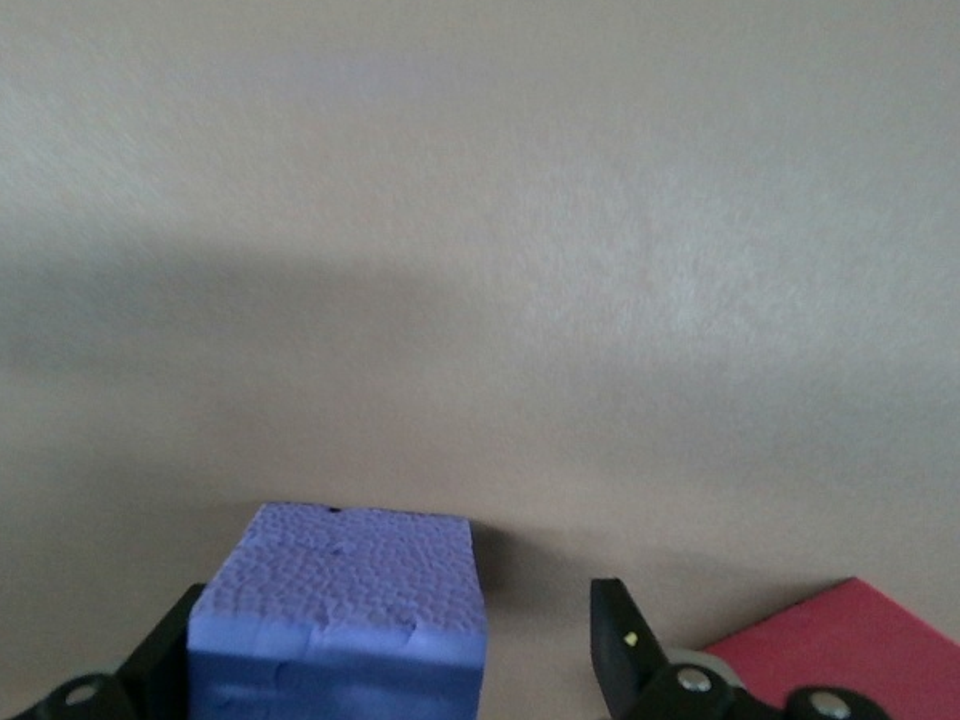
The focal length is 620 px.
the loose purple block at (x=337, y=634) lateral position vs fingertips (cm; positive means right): -1.1
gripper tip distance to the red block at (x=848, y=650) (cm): 11.9
